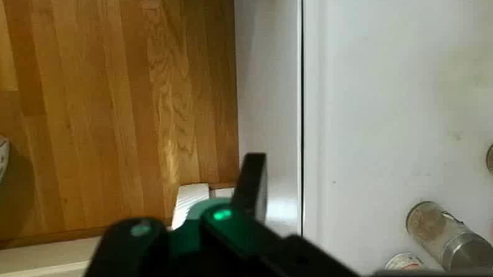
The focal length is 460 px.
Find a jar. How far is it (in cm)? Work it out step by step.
Location: (452, 243)
Endpoints: (435, 259), (463, 223)
Span in pixels = √((463 - 435)² + (259 - 223)²) = 46 px
Real span ≈ 4.4 cm
Depth = focal length × real span / span in pixels = 460 × 4.4 / 46 = 44.0 cm
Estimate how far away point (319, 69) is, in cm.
42.9
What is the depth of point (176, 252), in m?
0.110
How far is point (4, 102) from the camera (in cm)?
157.7
